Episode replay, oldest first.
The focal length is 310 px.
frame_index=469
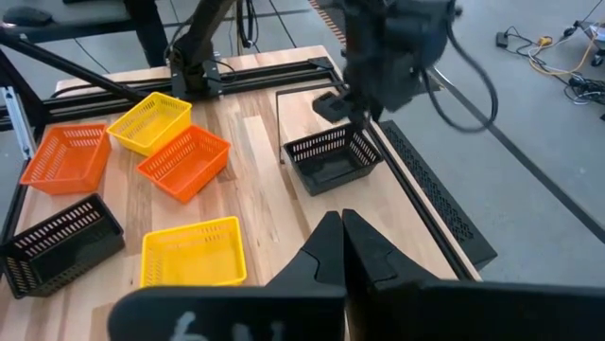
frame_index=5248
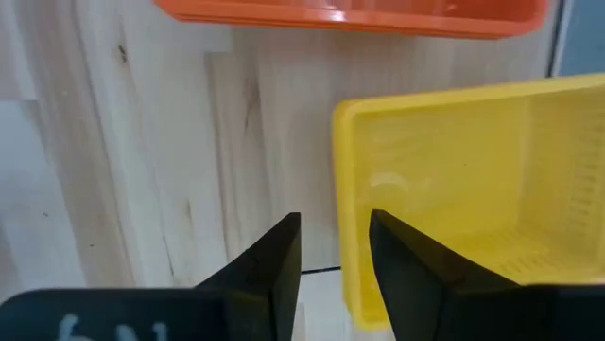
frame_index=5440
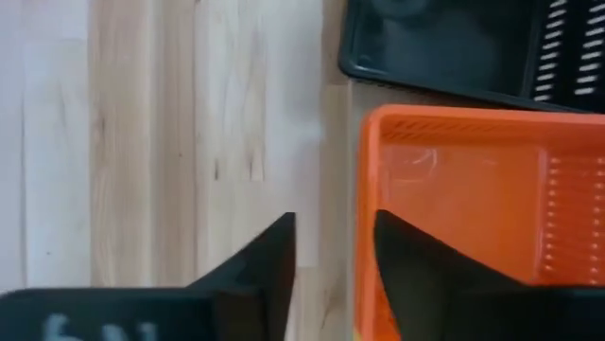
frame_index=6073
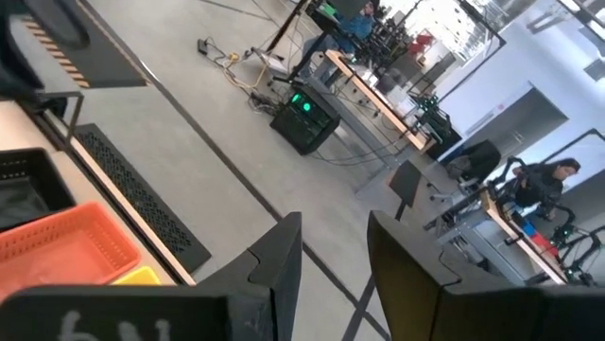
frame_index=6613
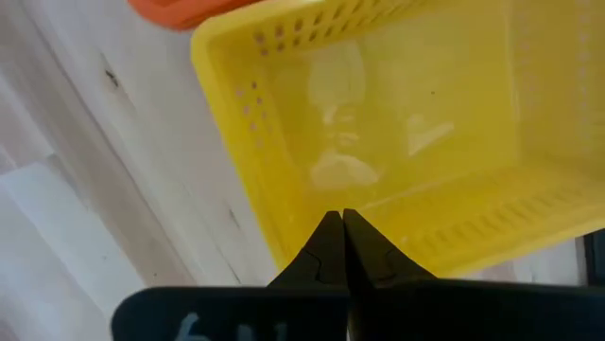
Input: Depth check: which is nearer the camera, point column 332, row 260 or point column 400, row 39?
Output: Point column 332, row 260.
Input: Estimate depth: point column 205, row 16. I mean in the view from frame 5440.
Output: Around 0.8 feet.
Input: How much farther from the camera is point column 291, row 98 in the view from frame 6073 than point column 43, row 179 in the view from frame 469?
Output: 7.5 feet.
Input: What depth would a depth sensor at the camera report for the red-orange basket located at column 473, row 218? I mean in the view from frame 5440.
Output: Around 0.7 feet.
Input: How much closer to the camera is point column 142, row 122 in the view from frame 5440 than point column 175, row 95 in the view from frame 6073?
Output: 7.0 feet.
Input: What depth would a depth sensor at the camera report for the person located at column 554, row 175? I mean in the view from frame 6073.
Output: Around 10.1 feet.
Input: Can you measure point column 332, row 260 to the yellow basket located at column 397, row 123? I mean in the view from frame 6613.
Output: Around 0.5 feet.
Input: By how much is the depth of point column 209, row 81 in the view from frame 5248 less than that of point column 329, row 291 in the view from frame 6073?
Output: 6.0 feet.
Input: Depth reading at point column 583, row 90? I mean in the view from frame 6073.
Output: Around 11.0 feet.
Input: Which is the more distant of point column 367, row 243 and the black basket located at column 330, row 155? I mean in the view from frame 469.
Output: The black basket located at column 330, row 155.
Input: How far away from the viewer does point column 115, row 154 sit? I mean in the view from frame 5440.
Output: Around 0.8 feet.
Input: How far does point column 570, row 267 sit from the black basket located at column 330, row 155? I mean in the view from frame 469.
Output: Around 5.0 feet.
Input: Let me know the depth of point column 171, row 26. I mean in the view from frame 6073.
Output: Around 9.9 feet.
